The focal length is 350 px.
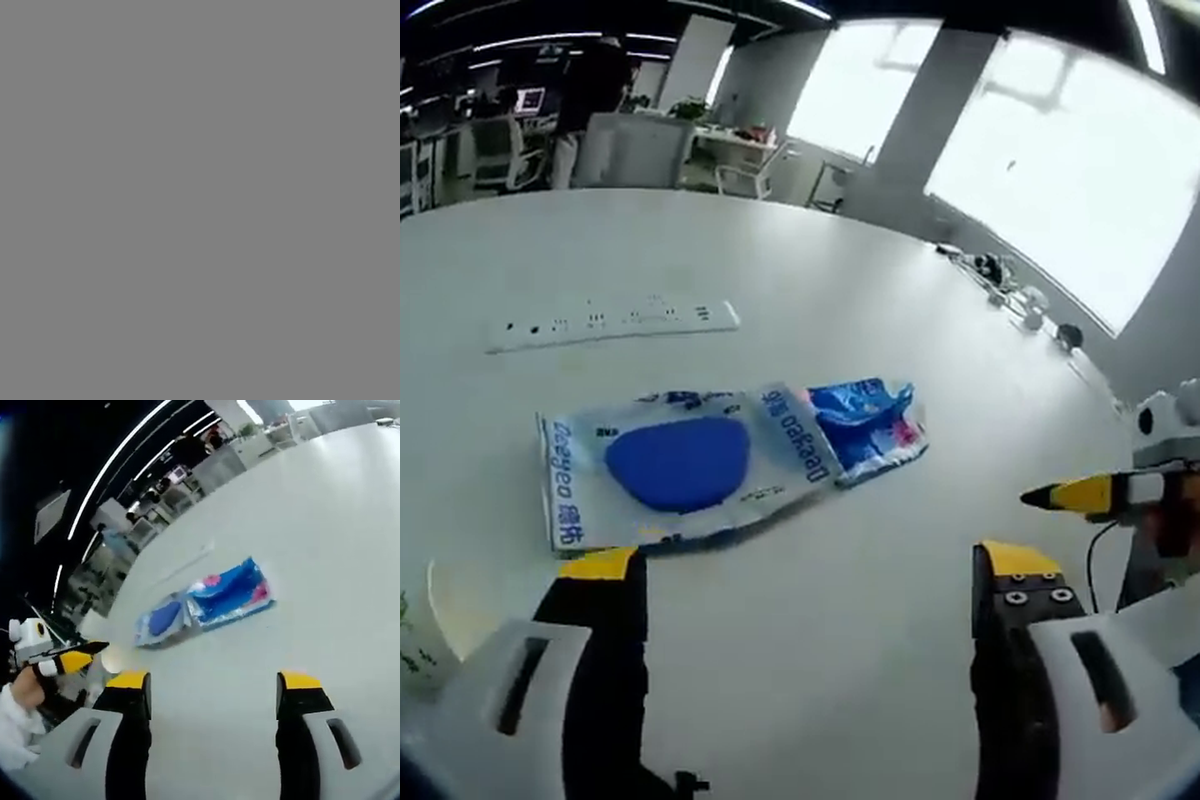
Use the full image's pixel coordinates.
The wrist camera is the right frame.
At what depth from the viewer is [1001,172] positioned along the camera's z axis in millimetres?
1729

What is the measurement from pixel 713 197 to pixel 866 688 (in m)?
0.966

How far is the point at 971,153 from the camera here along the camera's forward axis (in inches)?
72.52

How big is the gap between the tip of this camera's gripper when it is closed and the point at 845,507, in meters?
0.160

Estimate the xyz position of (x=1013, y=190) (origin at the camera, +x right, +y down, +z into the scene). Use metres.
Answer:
(1.399, -1.389, 1.713)

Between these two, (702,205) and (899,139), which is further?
(899,139)

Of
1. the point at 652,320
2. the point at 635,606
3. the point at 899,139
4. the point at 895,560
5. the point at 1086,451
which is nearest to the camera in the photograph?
the point at 635,606

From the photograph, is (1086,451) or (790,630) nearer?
(790,630)

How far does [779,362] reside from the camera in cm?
38.1

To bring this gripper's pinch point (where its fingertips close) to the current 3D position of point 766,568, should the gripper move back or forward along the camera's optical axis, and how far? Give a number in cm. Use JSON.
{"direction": "forward", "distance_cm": 9.3}

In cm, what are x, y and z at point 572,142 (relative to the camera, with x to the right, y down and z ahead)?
(-151.2, -167.4, 146.5)

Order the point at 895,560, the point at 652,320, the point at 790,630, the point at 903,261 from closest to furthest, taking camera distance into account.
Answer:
1. the point at 790,630
2. the point at 895,560
3. the point at 652,320
4. the point at 903,261

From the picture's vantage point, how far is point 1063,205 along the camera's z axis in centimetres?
147.5

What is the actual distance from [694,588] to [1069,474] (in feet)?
1.835

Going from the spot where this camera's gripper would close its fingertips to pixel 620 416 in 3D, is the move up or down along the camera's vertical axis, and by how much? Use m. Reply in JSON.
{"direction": "up", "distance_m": 0.037}

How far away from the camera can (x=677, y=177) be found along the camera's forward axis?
3.835ft

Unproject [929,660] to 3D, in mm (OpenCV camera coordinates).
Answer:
(93, 193, 194)

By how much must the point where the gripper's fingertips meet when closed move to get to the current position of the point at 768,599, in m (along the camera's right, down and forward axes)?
(-0.022, 0.081, 0.078)

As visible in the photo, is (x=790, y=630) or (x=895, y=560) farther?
(x=895, y=560)

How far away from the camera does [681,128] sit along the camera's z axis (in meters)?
1.029

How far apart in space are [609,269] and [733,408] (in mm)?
294

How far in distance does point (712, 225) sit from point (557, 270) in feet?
1.119

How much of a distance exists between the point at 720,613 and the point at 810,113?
4403 mm

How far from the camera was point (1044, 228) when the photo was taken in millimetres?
1627

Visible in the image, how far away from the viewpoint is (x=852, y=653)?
189 mm

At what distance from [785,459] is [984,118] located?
2819 millimetres

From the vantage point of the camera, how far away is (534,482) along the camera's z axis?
192 millimetres
